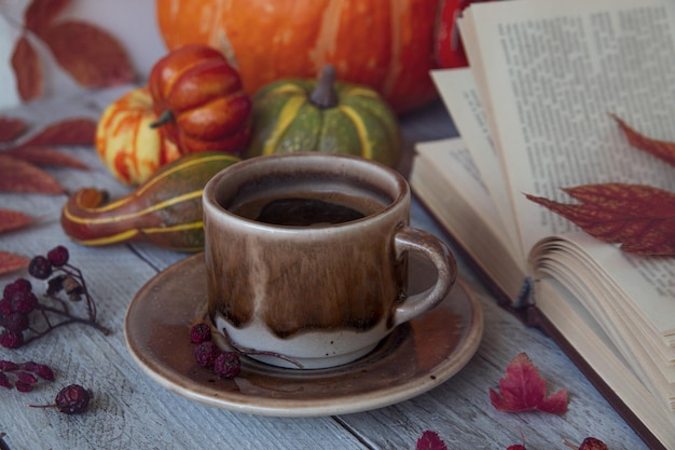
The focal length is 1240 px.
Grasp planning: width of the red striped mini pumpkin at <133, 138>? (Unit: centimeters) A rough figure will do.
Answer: 5
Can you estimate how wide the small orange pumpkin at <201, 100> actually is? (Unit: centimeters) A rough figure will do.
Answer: 6
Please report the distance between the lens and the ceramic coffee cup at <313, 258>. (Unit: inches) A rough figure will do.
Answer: 19
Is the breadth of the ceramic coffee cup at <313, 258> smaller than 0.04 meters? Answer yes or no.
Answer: No.
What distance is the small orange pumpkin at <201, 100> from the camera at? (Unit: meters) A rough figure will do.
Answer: 0.66
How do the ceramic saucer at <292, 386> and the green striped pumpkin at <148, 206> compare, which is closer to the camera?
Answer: ceramic saucer
